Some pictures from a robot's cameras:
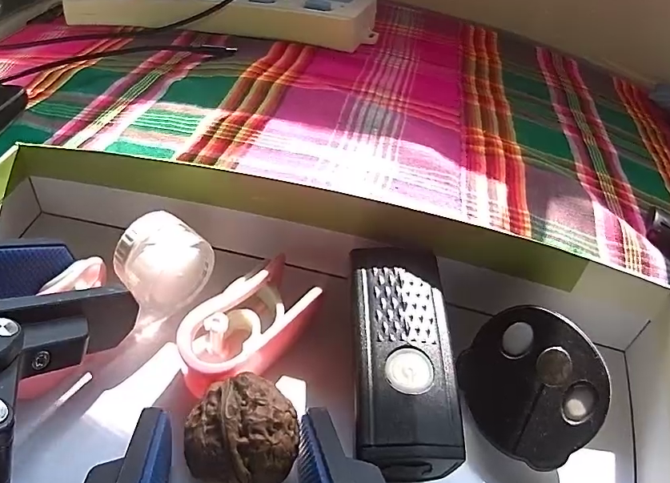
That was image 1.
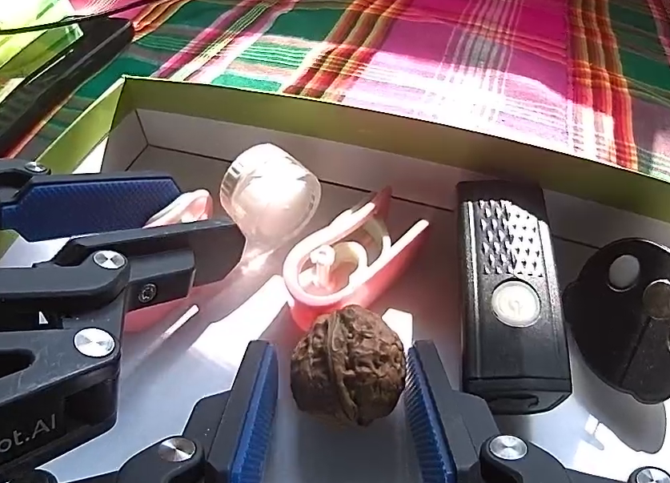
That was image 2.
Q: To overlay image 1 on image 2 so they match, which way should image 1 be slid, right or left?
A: right
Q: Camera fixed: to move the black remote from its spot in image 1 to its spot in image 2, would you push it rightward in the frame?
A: yes
